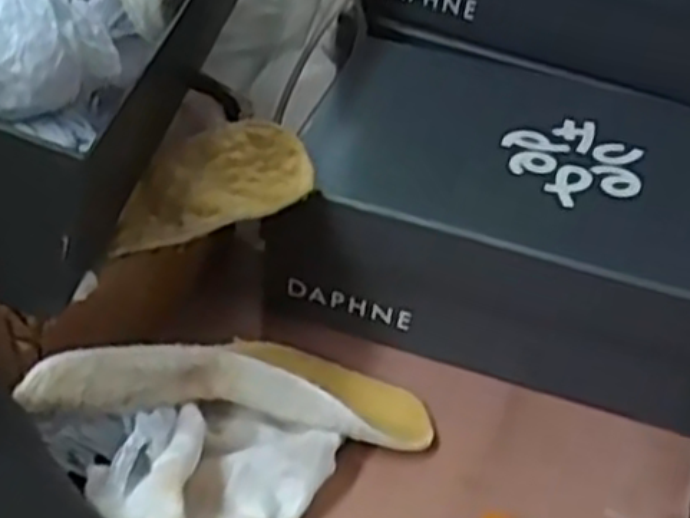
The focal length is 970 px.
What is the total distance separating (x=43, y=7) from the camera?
328mm

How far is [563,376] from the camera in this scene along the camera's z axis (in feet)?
1.726

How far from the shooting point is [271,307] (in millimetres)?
561

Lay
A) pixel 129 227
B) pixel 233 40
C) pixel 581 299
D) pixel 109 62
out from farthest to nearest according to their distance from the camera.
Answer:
1. pixel 233 40
2. pixel 581 299
3. pixel 129 227
4. pixel 109 62

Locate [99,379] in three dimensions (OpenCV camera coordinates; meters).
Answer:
(-0.111, 0.055, 0.434)

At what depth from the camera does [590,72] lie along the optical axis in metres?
0.617

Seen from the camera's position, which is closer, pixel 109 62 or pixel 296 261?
pixel 109 62

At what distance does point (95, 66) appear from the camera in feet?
1.144

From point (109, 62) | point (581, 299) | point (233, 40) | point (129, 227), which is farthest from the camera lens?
point (233, 40)

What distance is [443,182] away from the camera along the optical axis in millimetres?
522

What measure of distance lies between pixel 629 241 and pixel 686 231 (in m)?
0.033

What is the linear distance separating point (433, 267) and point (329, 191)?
0.067 meters

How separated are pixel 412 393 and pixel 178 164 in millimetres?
176

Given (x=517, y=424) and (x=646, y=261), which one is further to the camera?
(x=517, y=424)

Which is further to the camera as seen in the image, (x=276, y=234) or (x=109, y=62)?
(x=276, y=234)

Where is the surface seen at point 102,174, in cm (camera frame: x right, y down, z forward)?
(-10.1, -3.5, 40.0)

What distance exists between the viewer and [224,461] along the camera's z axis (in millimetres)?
461

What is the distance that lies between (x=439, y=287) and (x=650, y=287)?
105 millimetres

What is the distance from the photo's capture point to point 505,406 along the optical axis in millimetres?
535

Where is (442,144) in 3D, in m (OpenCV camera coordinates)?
(0.055, -0.065, 0.552)

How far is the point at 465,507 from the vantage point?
48.2cm

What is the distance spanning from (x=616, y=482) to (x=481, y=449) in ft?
0.229

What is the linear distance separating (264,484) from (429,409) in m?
0.110
